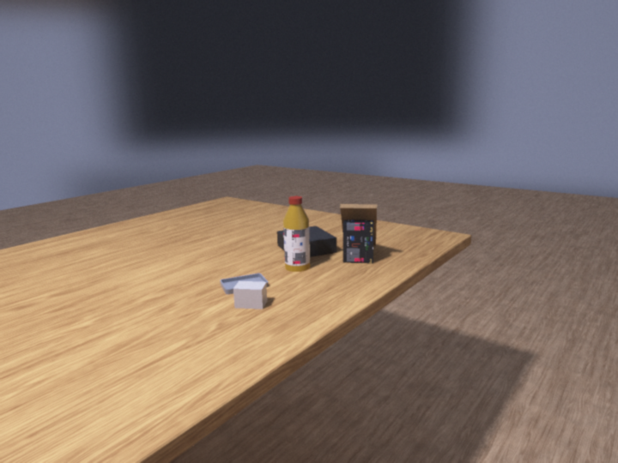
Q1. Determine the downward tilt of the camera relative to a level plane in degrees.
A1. 16°.

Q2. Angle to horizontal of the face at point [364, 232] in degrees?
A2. 90°.

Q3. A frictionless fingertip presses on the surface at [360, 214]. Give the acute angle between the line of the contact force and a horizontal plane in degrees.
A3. 45°.

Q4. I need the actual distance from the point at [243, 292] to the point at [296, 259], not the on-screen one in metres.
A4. 0.207 metres.

